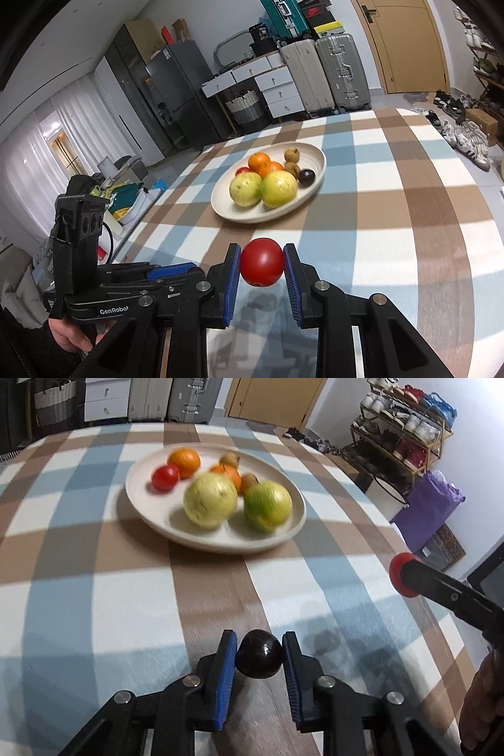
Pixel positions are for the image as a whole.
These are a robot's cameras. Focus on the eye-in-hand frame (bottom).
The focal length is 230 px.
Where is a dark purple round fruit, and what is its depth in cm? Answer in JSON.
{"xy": [259, 654], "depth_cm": 11.9}
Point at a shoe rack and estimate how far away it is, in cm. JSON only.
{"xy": [400, 438], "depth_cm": 125.2}
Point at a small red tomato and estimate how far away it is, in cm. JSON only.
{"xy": [165, 477], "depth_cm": 23.8}
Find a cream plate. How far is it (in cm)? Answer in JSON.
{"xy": [146, 502], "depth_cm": 23.0}
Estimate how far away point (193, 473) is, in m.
0.279
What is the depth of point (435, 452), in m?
1.132
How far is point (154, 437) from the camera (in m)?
0.348
